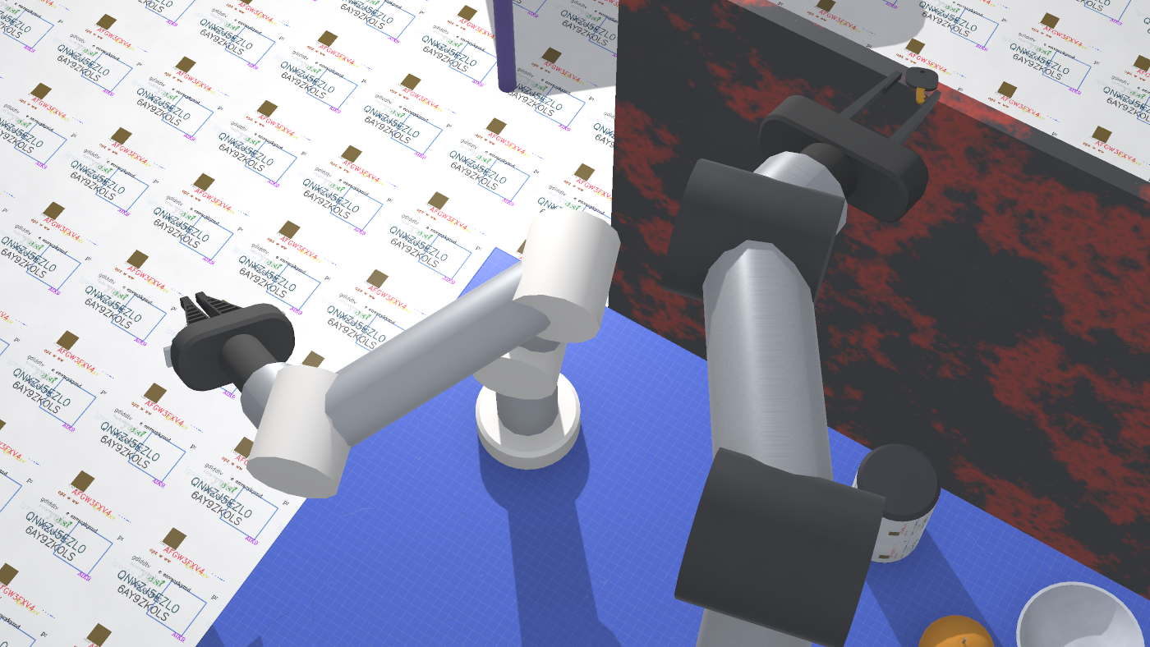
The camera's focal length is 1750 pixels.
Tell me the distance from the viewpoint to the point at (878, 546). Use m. Approx. 1.57 m.
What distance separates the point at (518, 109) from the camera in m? Approx. 2.65 m.
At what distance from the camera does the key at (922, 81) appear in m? Approx. 1.43 m.
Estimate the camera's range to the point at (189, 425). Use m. Approx. 2.40 m.
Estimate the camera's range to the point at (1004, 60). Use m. Approx. 2.70 m.
